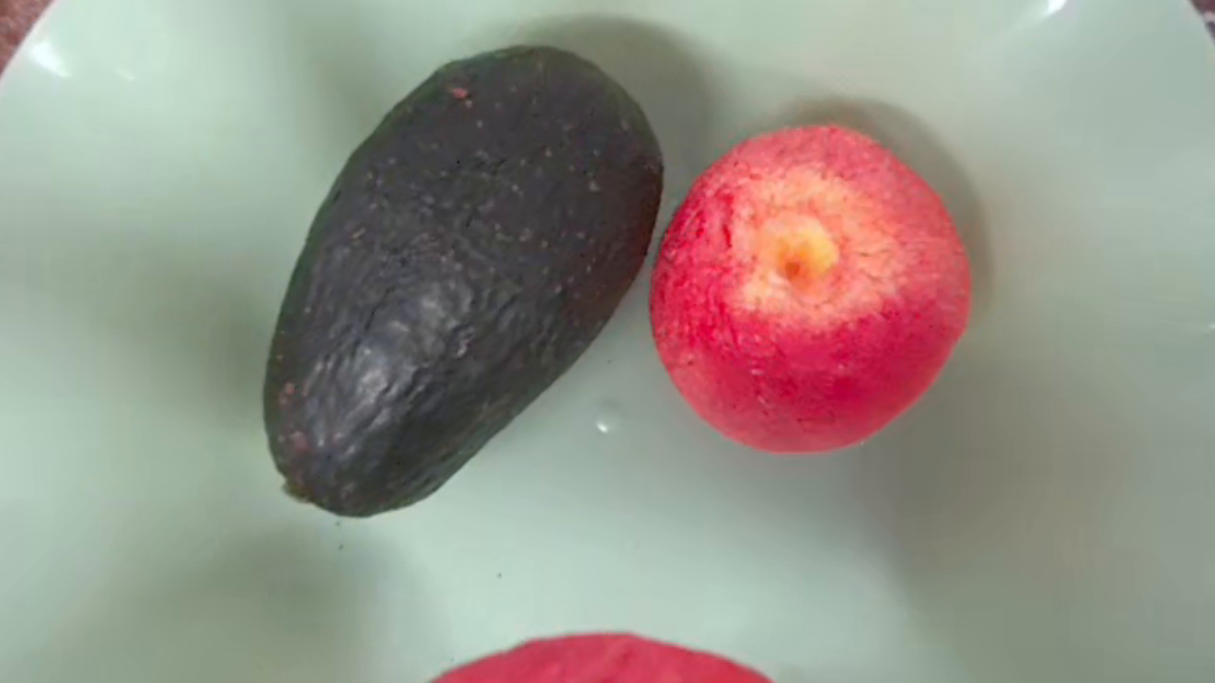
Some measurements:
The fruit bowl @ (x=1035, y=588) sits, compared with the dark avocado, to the right in the photo.
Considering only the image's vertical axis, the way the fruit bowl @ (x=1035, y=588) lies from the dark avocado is down.
